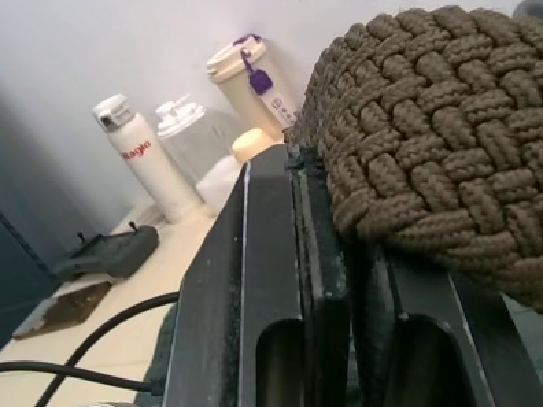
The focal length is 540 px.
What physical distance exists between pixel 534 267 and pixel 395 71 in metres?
0.03

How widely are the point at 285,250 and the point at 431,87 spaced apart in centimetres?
2.7

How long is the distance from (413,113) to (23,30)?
945 mm

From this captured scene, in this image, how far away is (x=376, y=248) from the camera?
65mm

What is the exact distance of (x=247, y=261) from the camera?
0.06 m

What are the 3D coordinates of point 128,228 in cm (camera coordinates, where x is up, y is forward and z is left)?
(-4.1, 96.8, 25.1)

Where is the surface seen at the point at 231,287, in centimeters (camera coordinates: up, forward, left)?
(-1.0, 6.4, 0.5)

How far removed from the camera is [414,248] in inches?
2.45

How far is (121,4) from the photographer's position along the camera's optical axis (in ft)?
2.60

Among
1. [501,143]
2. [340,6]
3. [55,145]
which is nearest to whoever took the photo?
[501,143]

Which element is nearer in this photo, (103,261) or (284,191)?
(284,191)

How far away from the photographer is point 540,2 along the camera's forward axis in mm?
568

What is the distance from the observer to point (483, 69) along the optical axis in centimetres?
6.5

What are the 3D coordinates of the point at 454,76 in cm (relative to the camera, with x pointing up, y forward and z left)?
(1.6, 6.7, -2.3)

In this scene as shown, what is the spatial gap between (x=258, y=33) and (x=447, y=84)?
71.5cm

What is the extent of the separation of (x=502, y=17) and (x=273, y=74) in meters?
0.70

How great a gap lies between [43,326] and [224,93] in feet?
1.39

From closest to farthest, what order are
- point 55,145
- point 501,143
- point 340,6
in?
point 501,143 → point 340,6 → point 55,145

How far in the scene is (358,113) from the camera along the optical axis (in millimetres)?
71

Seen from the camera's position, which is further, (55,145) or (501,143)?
(55,145)

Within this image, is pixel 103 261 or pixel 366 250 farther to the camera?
pixel 103 261

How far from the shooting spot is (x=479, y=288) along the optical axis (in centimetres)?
6.3

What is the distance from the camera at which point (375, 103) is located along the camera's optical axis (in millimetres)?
70
